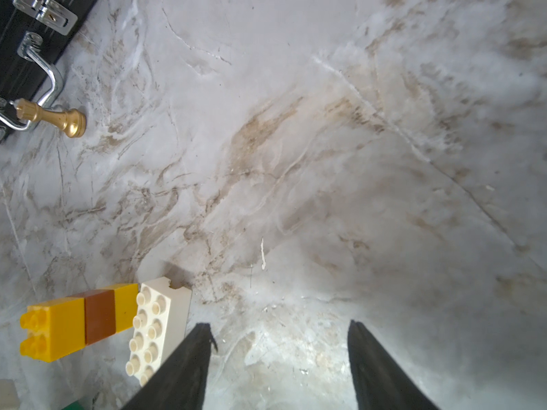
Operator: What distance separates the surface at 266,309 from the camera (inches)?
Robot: 5.7 inches
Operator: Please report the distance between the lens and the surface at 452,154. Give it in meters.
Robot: 0.105 meters
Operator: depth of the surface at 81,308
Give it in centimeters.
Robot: 16.8 centimeters
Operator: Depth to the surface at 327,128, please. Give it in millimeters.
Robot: 133 millimeters
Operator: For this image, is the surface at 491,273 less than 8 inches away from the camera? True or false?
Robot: true
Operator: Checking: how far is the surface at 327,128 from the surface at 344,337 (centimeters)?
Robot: 10.9 centimeters
